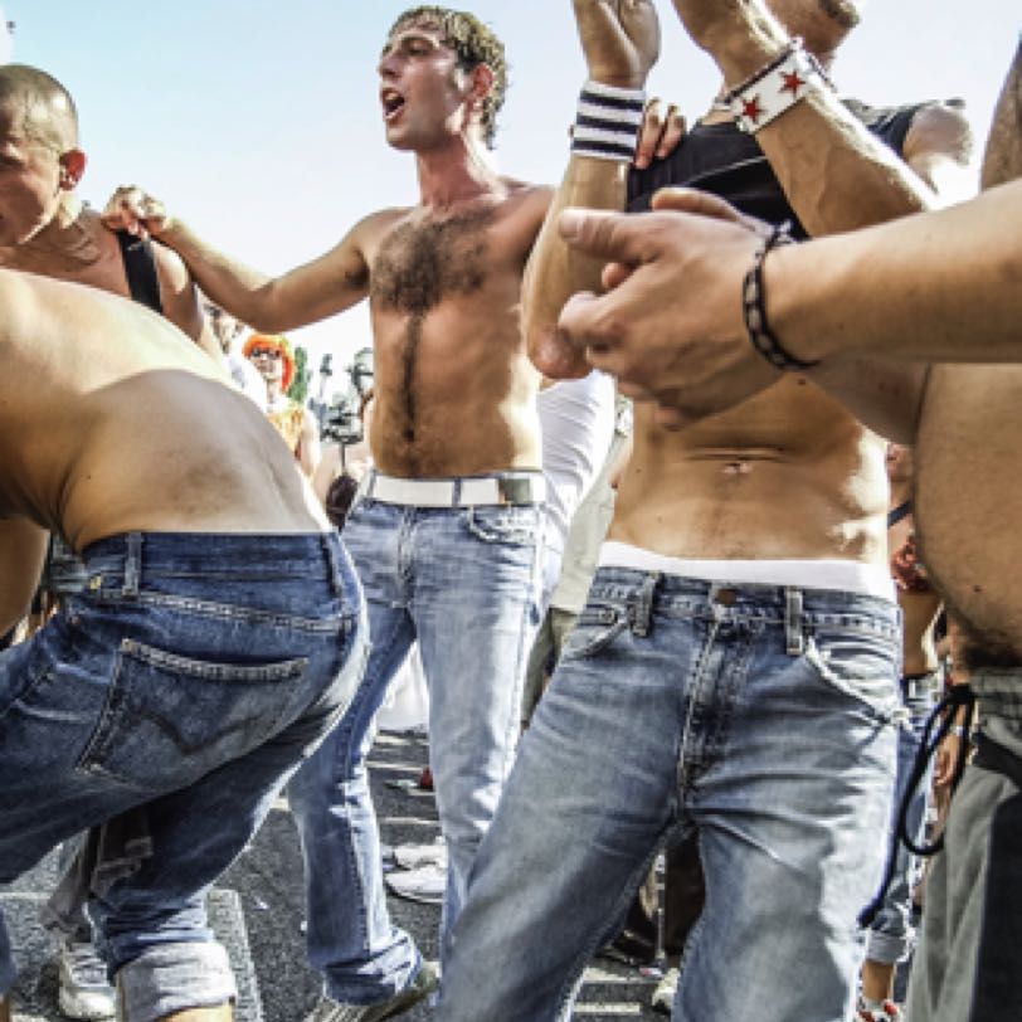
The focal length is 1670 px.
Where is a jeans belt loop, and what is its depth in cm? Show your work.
Position in the image: (793, 623)
Edge pixels: (792, 589), (796, 656)
Apparent size = sqrt((796 - 792)^2 + (656 - 589)^2) = 67 px
Real size ≈ 5.0 cm
Depth = focal length * real size / apparent size = 1670 * 5.0 / 67 = 124.6 cm
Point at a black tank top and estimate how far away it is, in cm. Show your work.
Position in the image: (749, 165)
Edge pixels: (628, 190), (928, 105)
Apparent size = sqrt((928 - 628)^2 + (190 - 105)^2) = 312 px
Real size ≈ 25.8 cm
Depth = focal length * real size / apparent size = 1670 * 25.8 / 312 = 138.1 cm
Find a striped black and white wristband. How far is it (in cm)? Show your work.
Position in the image: (608, 122)
Edge pixels: (597, 157), (619, 87)
Apparent size = sqrt((619 - 597)^2 + (157 - 87)^2) = 73 px
Real size ≈ 5.8 cm
Depth = focal length * real size / apparent size = 1670 * 5.8 / 73 = 132.7 cm
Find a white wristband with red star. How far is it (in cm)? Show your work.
Position in the image: (777, 87)
Edge pixels: (735, 118), (816, 59)
Apparent size = sqrt((816 - 735)^2 + (118 - 59)^2) = 100 px
Real size ≈ 6.8 cm
Depth = focal length * real size / apparent size = 1670 * 6.8 / 100 = 113.6 cm
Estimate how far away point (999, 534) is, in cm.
102.1
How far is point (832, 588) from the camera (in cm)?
127.1
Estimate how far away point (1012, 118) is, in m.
1.06
